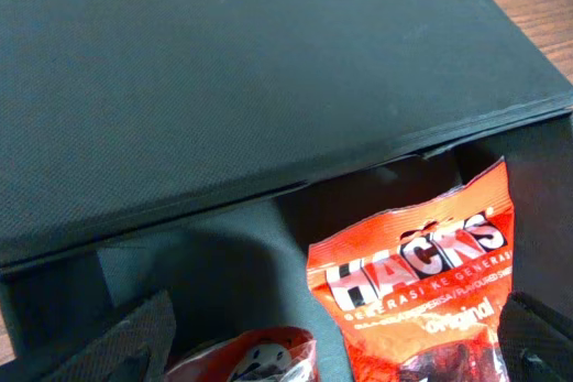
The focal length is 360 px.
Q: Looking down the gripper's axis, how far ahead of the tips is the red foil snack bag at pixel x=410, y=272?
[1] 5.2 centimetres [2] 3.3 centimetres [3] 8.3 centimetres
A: [1] 5.2 centimetres
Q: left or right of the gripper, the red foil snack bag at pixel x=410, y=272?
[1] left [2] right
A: [2] right
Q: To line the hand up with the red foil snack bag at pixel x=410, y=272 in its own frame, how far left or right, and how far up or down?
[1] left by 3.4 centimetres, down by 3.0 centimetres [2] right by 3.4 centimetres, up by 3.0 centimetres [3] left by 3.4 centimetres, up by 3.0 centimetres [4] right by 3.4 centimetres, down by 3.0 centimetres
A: [4] right by 3.4 centimetres, down by 3.0 centimetres
